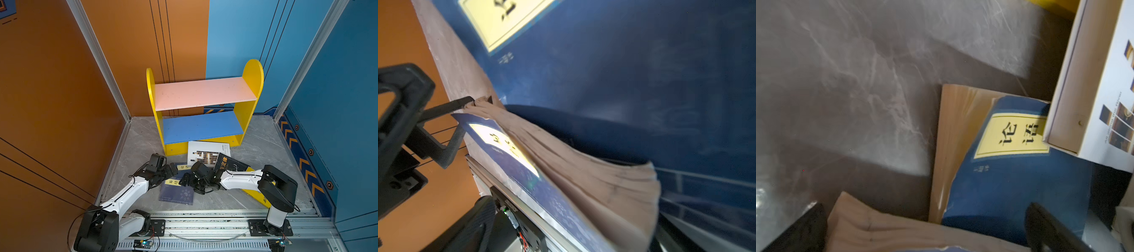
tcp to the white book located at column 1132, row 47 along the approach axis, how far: Still 3.6 inches.
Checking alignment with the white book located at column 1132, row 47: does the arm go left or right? Right, no doubt.
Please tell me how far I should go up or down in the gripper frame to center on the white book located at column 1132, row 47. Should be 2.0 inches up.
